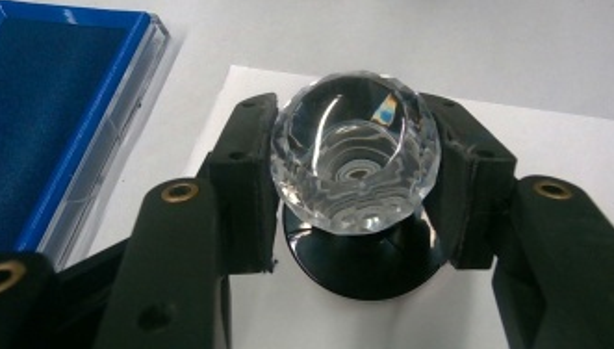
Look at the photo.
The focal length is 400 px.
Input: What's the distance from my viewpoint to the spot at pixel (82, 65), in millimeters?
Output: 168 millimeters
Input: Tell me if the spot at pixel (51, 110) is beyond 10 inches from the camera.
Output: no
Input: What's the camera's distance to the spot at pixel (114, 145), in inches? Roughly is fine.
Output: 6 inches
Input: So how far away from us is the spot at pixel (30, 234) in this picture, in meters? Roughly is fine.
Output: 0.14 meters
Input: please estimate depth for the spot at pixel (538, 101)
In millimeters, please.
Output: 140 millimeters
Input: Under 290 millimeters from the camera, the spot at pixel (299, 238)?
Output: yes
